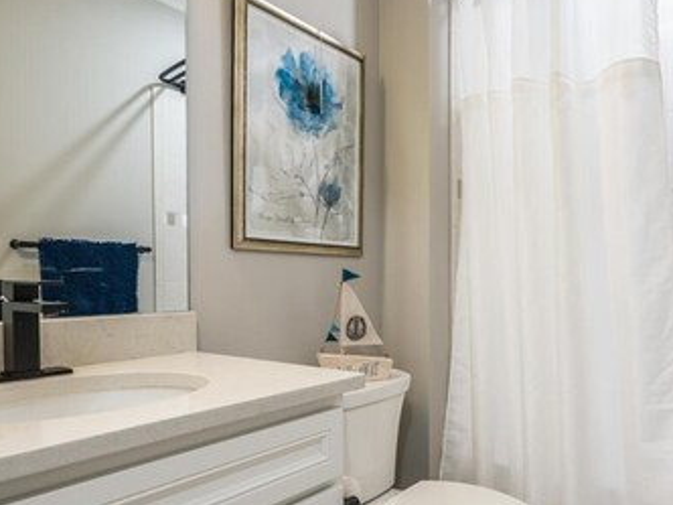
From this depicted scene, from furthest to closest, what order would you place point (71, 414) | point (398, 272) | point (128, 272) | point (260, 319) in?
1. point (398, 272)
2. point (260, 319)
3. point (128, 272)
4. point (71, 414)

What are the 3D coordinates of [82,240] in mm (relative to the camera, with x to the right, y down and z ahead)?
(-543, -23, 1297)

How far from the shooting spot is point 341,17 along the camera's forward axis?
75.2 inches

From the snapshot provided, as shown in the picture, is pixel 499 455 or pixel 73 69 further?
pixel 499 455

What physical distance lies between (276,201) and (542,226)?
836 millimetres

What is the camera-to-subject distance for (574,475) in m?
1.54

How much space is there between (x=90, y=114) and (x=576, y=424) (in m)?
1.54

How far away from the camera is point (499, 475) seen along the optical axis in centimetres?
172

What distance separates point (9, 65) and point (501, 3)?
1435 millimetres

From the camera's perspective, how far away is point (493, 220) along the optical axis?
178 centimetres

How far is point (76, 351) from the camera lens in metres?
1.25

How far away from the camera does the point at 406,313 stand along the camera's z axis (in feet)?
6.33

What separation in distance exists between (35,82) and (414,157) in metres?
1.13

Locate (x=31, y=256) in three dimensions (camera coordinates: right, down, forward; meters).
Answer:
(-0.61, 0.01, 1.22)

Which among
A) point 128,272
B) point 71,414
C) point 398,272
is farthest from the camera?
point 398,272

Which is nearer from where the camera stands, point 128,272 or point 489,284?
point 128,272

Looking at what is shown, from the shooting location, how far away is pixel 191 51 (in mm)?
1483

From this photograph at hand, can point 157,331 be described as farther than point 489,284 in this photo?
No

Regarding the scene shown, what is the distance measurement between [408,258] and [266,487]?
45.2 inches

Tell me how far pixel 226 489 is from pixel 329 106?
1.30 meters

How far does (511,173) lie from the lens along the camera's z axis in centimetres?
176

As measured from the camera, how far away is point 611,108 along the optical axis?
1500 mm

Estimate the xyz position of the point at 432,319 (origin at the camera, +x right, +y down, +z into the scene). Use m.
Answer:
(0.35, 0.24, 1.88)
